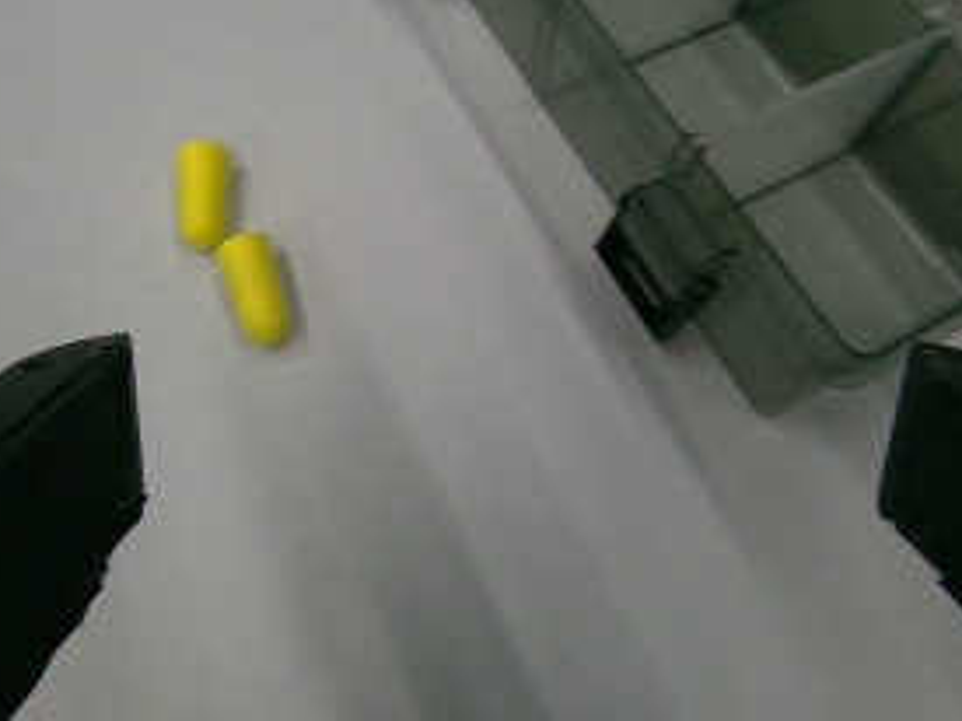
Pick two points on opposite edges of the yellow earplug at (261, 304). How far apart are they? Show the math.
Real size ≈ 2.5 cm
Edge pixels: (239, 235), (275, 344)
Size in pixels = sqrt((275 - 239)^2 + (344 - 235)^2) = 115 px
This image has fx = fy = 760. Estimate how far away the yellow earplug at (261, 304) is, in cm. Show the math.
Distance from the camera = focal length * real size / size in pixels = 760 * 2.5 / 115 = 16.5 cm
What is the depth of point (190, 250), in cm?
17.9
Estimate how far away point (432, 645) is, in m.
0.145
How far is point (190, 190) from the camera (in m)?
0.173
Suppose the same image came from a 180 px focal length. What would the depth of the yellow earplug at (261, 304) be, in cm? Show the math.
Distance from the camera = focal length * real size / size in pixels = 180 * 2.5 / 115 = 3.9 cm
